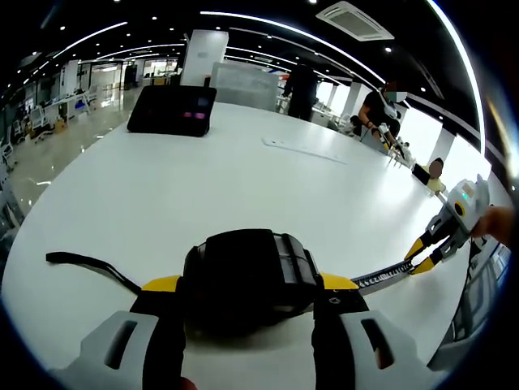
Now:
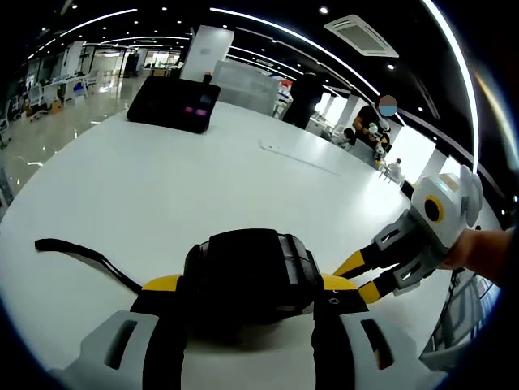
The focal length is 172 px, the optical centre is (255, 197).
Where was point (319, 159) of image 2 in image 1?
[327, 150]
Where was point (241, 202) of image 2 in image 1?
[245, 202]
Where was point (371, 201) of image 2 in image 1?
[384, 189]
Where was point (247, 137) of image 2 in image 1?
[250, 135]
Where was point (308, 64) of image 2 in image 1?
[306, 56]
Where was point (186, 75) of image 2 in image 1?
[186, 80]
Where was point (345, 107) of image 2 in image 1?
[349, 95]
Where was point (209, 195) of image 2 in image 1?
[212, 197]
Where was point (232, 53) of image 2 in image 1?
[229, 53]
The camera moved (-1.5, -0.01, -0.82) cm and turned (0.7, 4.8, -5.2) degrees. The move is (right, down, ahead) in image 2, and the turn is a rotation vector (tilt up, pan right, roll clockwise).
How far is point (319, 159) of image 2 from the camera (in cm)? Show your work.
Same point in image 1: (327, 150)
Lens distortion: too large to triangulate
Depth by eye ≈ 61.9 cm
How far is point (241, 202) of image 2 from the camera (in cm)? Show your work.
Same point in image 1: (245, 202)
Lens distortion: small
With the camera's turn undone = (245, 202) rotated by (-0.7, -4.8, 5.2) degrees = (230, 203)
Parallax in x = 230 - 241 = -11 px
Pixels from centre = 230 - 255 = -25 px
Depth = (focal length · move right - pixels from centre · move ahead) / parallax = (172 · (-1.5) - (-25) · (-0.82)) / (-11) = (-258 - 20.5) / (-11) = -278.5 / (-11) = 25.3 cm
